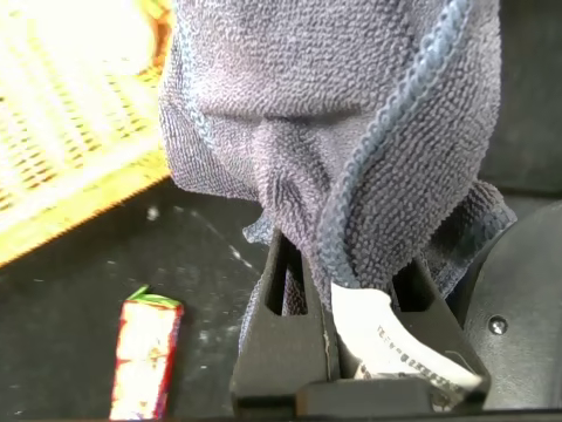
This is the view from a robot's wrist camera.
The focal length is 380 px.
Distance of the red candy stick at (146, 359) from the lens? Depth: 0.219 metres.
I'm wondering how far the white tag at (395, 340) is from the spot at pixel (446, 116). Looks like 0.040 metres.
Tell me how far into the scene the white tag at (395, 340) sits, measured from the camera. About 0.067 metres from the camera.
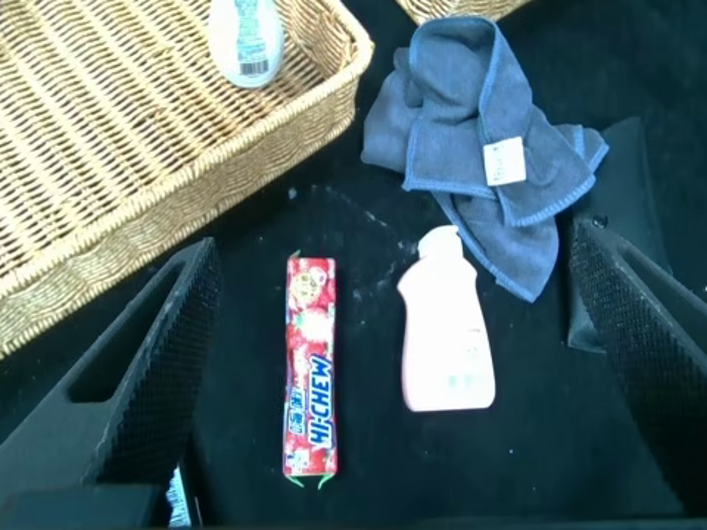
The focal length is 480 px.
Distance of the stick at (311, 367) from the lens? Depth: 0.275 metres.
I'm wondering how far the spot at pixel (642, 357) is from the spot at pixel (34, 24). Looks like 0.412 metres.
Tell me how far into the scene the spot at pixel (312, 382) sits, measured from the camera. About 0.273 metres from the camera.
